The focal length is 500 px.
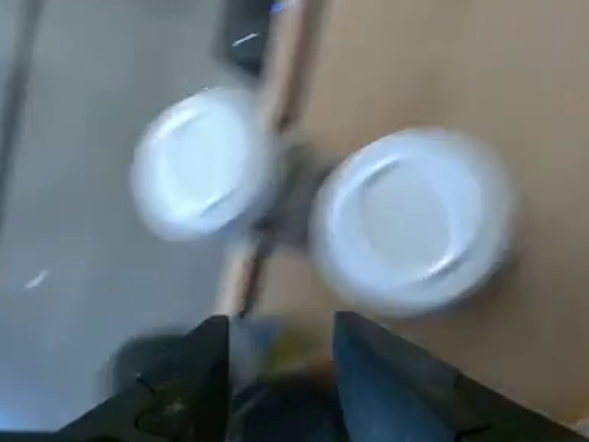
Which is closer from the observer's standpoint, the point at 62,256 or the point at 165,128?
the point at 165,128

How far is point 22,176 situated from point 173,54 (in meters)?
0.680

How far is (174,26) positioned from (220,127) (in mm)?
1366

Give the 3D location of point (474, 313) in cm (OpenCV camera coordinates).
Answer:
(7.5, 3.9, 22.0)

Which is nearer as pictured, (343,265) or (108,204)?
(343,265)

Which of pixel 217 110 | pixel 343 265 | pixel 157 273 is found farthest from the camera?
pixel 157 273

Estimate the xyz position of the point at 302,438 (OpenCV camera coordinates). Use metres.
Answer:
(0.002, 0.060, 0.135)

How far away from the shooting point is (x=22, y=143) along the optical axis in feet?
5.223

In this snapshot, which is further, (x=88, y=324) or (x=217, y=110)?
(x=88, y=324)

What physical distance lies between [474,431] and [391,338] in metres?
0.031

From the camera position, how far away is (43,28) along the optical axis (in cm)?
161.1

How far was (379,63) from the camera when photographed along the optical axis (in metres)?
0.247

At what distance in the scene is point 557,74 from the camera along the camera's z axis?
0.218 meters

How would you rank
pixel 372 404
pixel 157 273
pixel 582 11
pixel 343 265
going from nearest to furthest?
pixel 372 404
pixel 343 265
pixel 582 11
pixel 157 273

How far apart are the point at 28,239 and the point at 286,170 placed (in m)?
1.627

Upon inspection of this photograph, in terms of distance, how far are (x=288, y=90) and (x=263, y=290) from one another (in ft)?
0.368

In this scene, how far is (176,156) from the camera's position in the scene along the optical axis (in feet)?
0.517

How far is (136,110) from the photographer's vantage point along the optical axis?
1.403 m

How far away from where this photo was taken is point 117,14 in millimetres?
1474

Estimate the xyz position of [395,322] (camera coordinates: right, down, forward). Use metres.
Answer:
(0.045, 0.046, 0.231)

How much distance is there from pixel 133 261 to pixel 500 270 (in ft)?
4.134

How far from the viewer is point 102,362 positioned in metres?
1.362

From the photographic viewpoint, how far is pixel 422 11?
242 millimetres
